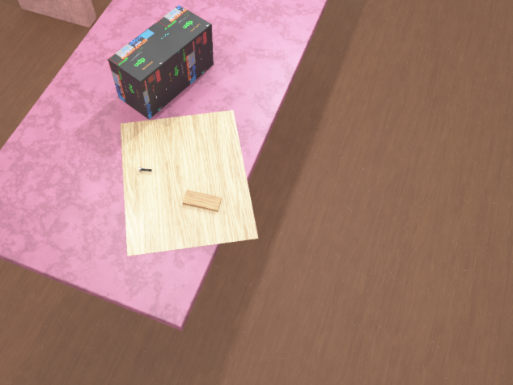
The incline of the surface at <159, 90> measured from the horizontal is 90 degrees.
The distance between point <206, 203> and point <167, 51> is 37.1 centimeters.
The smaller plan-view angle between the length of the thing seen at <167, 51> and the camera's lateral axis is 51 degrees.
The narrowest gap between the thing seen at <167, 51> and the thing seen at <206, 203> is 23.1 centimeters.
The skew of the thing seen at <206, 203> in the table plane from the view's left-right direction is 13 degrees.
